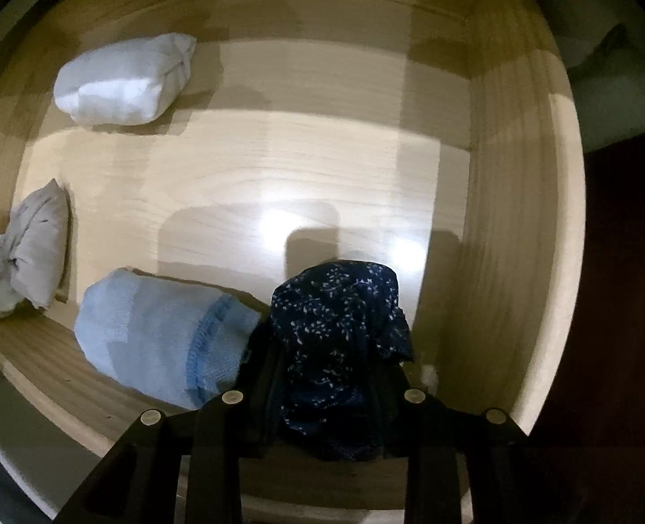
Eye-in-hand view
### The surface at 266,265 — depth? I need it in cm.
Approximately 12.6 centimetres.

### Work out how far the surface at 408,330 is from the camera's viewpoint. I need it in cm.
Approximately 10.9 centimetres.

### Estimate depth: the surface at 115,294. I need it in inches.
Approximately 4.0 inches.

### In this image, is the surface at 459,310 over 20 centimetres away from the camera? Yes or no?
No.

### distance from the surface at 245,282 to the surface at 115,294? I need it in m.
Approximately 0.065 metres.

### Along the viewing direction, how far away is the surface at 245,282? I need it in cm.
Approximately 12.6 centimetres.

